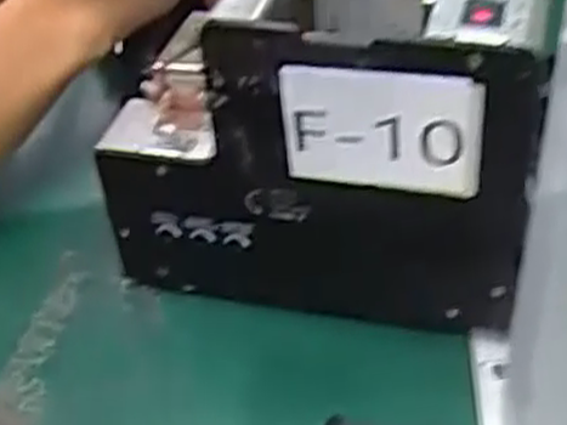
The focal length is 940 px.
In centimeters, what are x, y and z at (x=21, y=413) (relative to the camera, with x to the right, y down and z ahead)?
(-11.2, 8.6, 40.4)

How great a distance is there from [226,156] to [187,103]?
49 millimetres

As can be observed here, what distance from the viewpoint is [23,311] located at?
1.441 feet

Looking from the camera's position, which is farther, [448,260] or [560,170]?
[448,260]

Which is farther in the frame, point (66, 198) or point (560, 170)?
point (66, 198)

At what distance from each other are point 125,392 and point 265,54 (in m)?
0.156

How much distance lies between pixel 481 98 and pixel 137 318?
19.6 cm

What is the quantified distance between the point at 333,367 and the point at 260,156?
9.8 centimetres

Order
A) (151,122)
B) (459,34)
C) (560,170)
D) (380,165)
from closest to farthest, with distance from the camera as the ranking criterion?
(560,170)
(459,34)
(380,165)
(151,122)

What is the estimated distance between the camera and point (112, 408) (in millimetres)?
396

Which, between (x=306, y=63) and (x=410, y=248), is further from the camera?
(x=410, y=248)

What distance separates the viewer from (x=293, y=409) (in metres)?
0.387

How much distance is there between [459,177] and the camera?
14.27 inches

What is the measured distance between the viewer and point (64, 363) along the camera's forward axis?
421 millimetres

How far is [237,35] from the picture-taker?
1.170 ft

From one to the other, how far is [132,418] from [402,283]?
127 millimetres

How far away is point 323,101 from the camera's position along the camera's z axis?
0.354 m

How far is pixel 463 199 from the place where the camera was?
1.215 feet

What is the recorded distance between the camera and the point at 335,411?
0.386 metres

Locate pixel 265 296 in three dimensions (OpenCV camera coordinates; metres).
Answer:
(-0.008, 0.039, 0.434)

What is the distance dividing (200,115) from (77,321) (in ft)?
0.370

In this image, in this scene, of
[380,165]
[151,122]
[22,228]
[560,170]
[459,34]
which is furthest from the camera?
[22,228]

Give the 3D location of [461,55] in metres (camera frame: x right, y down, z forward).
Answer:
(0.063, -0.055, 0.329)
